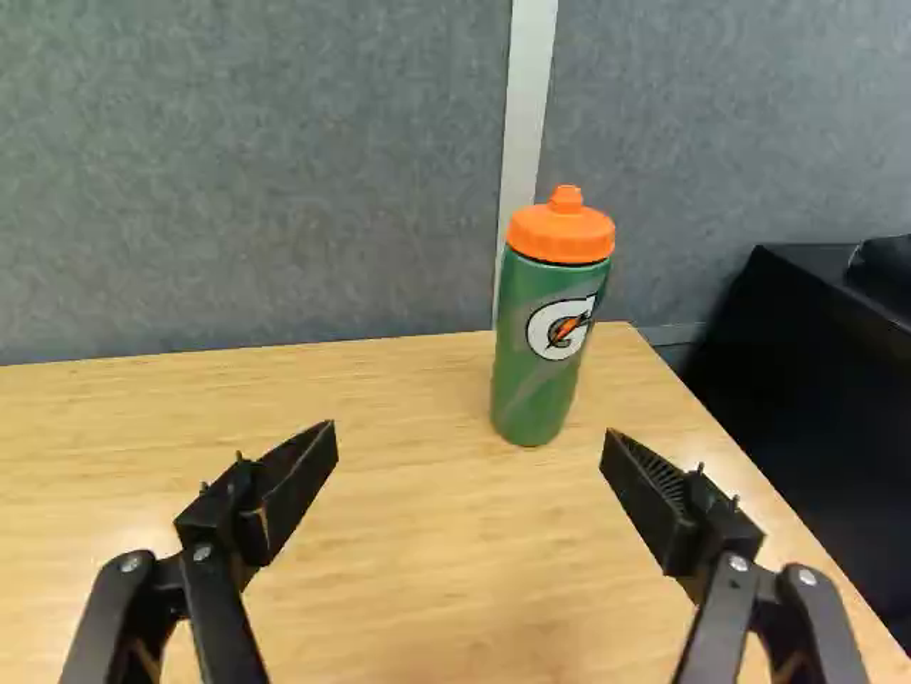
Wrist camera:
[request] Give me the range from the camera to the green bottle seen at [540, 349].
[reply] Roughly 246 mm from the viewpoint.
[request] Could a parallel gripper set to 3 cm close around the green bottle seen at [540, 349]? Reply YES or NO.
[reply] NO
